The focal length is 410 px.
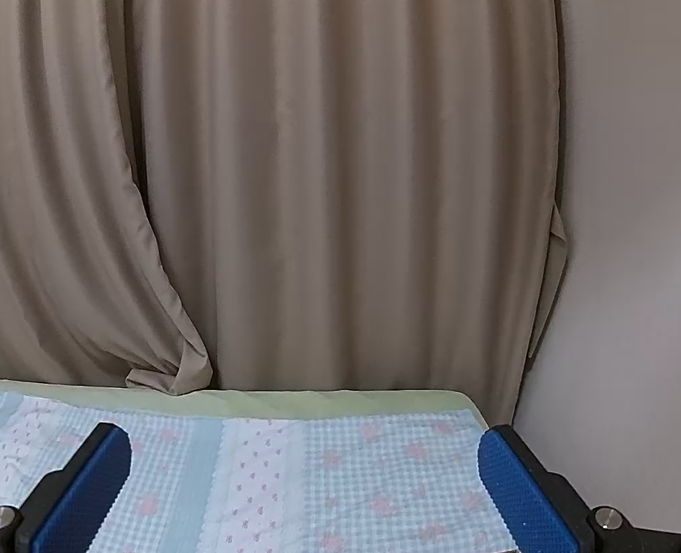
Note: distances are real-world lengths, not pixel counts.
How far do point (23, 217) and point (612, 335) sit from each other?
132.2 cm

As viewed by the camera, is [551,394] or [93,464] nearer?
[93,464]

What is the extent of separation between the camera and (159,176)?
0.784 meters

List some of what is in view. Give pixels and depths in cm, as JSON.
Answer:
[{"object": "bed", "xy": [181, 498], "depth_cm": 62.8}]

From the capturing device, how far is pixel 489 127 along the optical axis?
76.4cm

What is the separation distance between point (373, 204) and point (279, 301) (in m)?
0.314

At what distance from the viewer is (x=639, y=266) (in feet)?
1.930

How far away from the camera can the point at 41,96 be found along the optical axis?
673 mm

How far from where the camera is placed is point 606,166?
66.4cm

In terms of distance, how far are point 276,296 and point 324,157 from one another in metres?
0.343

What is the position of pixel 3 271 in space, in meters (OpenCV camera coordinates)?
(-0.844, -0.033, 0.788)

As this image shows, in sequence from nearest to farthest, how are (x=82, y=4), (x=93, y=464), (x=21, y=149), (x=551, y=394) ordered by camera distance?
(x=93, y=464)
(x=82, y=4)
(x=21, y=149)
(x=551, y=394)

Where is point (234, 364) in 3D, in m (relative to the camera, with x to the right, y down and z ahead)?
(-0.261, 0.216, 0.976)

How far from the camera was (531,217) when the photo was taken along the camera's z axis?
2.736 feet

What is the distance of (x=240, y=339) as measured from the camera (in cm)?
95.1

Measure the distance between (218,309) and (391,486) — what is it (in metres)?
0.546

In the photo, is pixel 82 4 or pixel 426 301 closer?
pixel 82 4

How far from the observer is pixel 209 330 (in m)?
0.949
